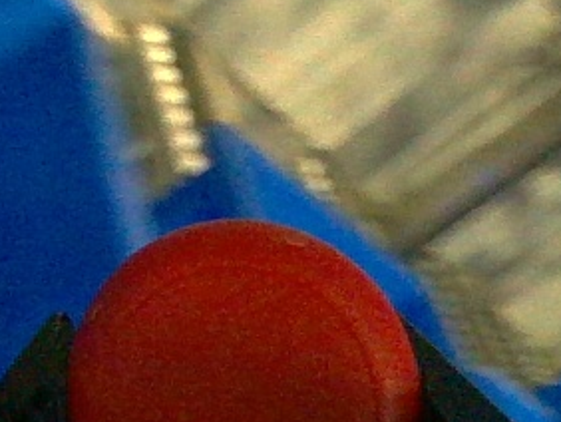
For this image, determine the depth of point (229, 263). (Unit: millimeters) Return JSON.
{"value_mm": 83}
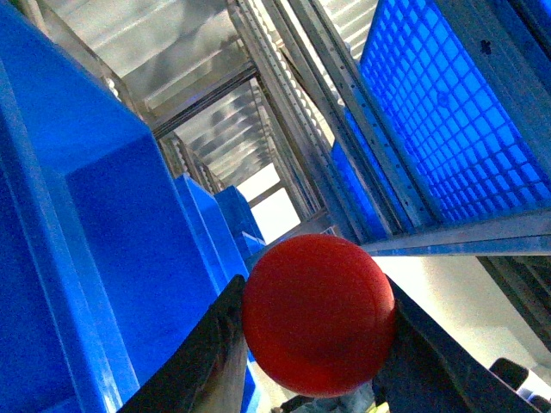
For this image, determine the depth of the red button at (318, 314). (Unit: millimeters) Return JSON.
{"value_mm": 78}
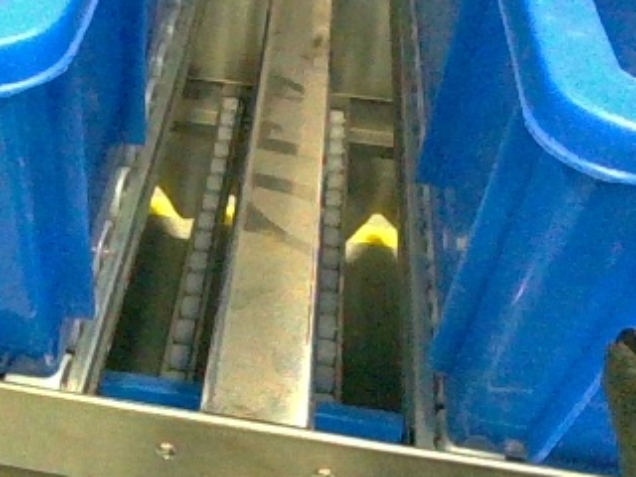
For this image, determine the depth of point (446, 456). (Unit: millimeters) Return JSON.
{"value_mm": 282}
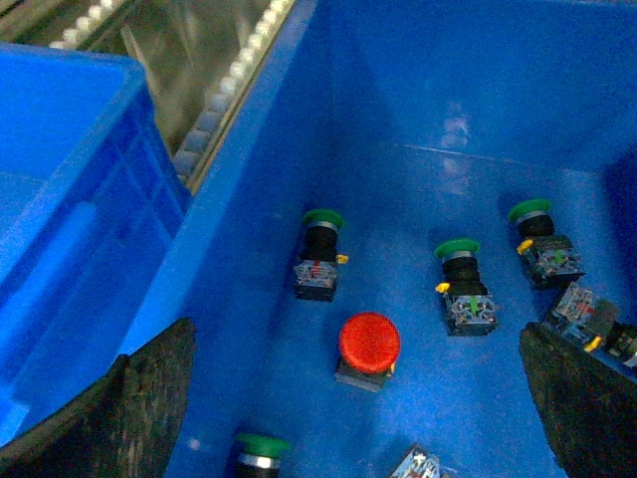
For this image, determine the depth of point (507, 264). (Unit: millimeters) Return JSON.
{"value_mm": 367}
